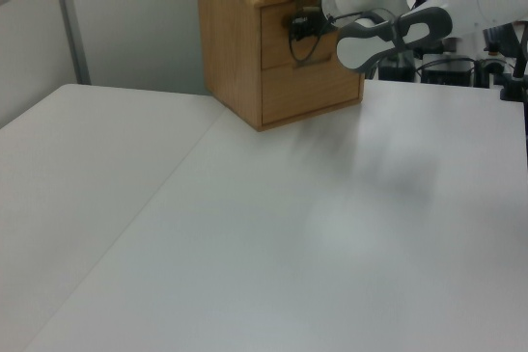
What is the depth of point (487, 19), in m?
1.009
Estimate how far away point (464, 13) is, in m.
1.018
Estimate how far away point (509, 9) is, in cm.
96.6
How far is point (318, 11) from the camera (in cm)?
131.6
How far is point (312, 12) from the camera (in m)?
1.336
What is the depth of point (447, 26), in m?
1.036
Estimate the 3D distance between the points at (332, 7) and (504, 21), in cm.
37.6
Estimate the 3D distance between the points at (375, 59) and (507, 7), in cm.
25.8
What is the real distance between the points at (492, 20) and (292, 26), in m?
0.480
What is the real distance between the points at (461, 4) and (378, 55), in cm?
18.1
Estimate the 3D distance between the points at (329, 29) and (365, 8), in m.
0.136
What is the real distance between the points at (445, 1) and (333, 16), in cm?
29.6
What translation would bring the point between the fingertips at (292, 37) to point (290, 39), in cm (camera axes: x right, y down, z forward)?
-0.9, 1.0, -1.6
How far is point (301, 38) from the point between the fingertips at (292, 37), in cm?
2.5
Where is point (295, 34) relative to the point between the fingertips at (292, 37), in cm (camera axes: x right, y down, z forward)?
0.0, 1.0, -5.3
